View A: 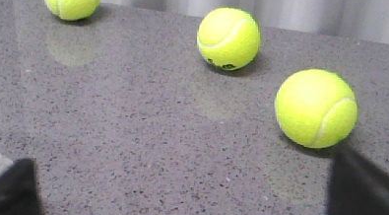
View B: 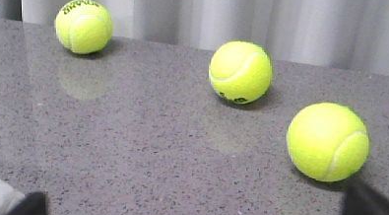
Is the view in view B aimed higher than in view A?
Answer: yes
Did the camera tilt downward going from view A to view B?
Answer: no
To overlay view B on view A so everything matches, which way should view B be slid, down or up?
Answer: up
